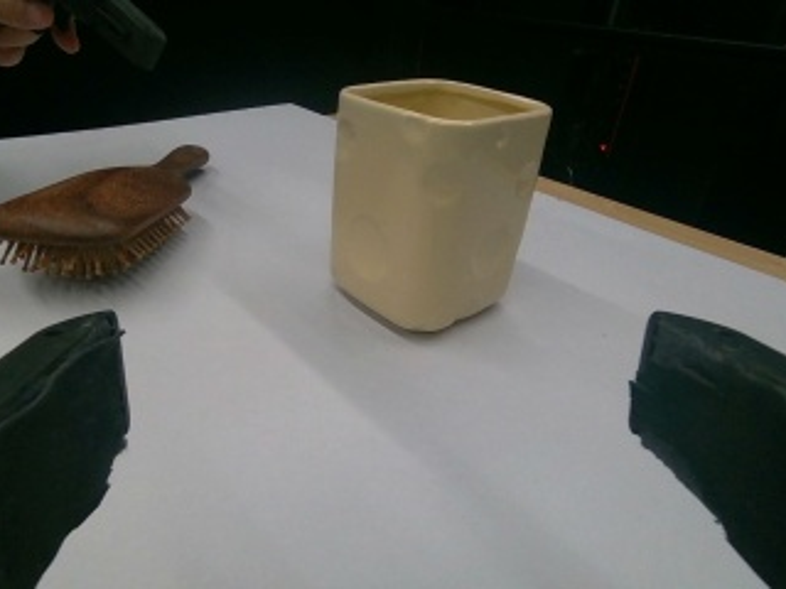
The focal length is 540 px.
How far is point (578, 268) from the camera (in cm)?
34.7
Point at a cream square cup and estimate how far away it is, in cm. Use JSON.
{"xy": [440, 138], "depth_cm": 21.6}
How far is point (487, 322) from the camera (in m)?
0.289
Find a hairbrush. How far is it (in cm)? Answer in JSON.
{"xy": [82, 227], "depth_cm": 26.7}
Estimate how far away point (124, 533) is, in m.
0.174
